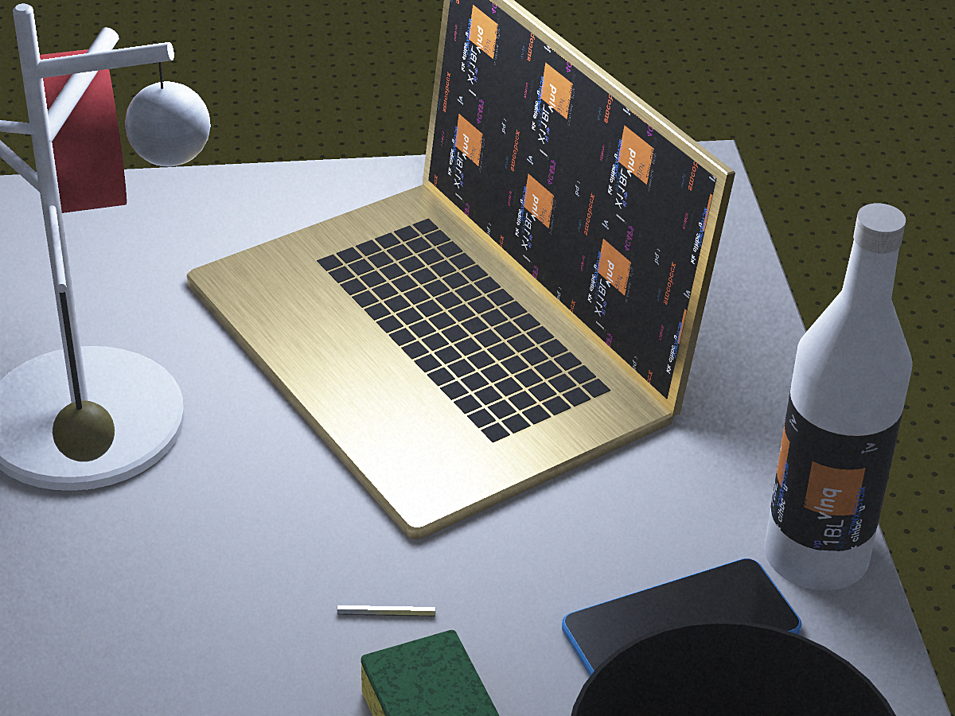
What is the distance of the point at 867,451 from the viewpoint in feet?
4.33

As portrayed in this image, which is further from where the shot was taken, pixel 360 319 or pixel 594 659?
pixel 360 319

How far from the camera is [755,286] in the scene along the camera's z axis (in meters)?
1.67

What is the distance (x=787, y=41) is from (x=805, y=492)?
2.52 metres

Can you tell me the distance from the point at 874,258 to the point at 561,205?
0.39 metres

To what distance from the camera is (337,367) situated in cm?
155.8

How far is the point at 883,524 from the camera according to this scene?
278.0 cm

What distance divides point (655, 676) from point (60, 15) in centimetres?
280.5

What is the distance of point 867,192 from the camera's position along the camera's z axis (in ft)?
11.10

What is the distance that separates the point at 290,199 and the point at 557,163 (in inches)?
11.45

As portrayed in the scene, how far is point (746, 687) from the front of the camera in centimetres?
126.1

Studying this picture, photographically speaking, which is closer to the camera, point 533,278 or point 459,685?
point 459,685

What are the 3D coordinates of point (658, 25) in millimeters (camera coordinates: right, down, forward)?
(346, -636, 3783)

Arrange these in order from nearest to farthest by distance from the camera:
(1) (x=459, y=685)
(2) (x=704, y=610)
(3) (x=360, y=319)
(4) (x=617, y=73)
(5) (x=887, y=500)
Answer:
(1) (x=459, y=685), (2) (x=704, y=610), (3) (x=360, y=319), (5) (x=887, y=500), (4) (x=617, y=73)

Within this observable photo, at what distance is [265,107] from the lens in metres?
3.54

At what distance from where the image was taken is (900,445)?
2904 millimetres

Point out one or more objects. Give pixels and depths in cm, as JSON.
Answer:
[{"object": "ball", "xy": [167, 124], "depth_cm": 130.6}]

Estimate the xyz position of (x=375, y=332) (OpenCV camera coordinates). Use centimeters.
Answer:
(-8.2, -2.0, 159.1)
